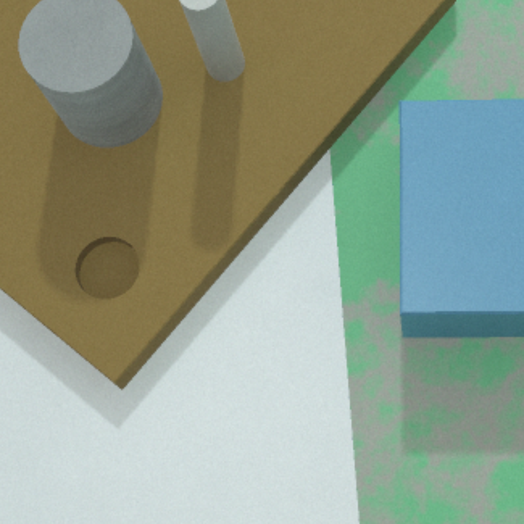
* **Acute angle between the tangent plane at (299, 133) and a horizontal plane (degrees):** 0
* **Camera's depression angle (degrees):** 72
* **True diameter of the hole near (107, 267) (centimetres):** 2.2
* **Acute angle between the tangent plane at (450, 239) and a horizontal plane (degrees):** 0
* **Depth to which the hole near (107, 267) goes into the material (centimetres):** 0.6
